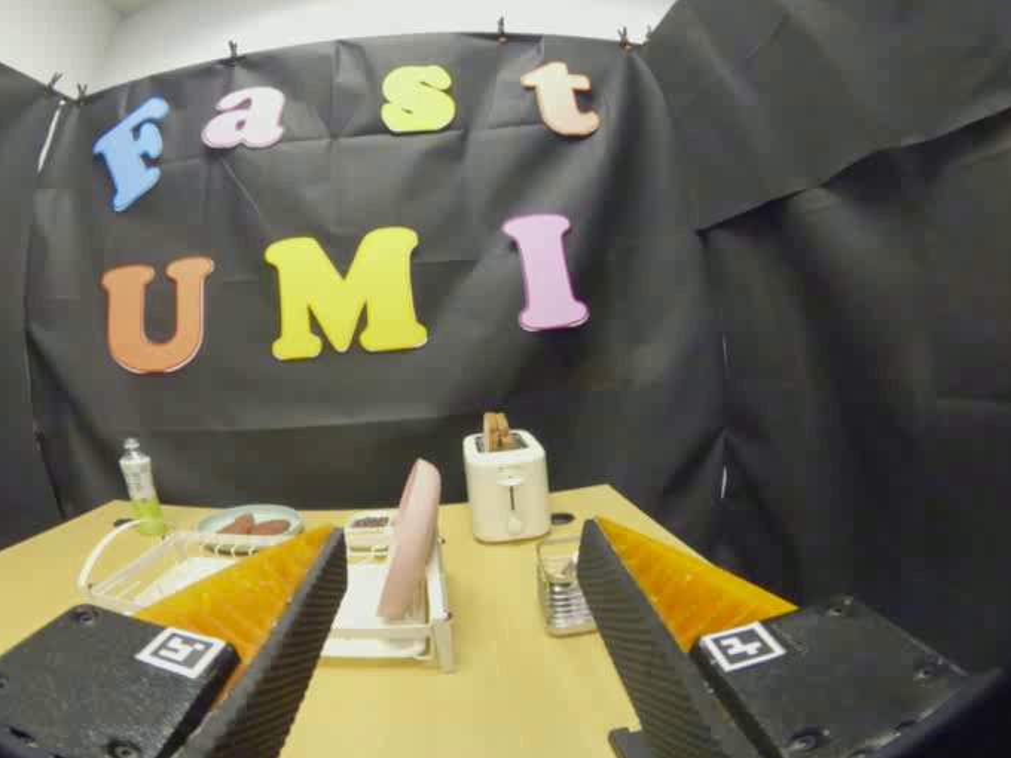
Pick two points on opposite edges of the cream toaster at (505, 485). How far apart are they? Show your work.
True span ≈ 12.4 cm
Endpoints: (467, 490), (547, 481)
Span in pixels = √((547 − 467)² + (490 − 481)²) = 81 px
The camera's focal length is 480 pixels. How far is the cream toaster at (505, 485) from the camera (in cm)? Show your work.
Depth = focal length × true span / span in pixels = 480 × 12.4 / 81 = 73.5 cm
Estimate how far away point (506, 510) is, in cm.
69.0
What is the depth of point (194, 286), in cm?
100.5
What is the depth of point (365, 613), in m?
0.466
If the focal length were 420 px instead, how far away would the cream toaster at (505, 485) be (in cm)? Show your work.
Depth = focal length × true span / span in pixels = 420 × 12.4 / 81 = 64.3 cm
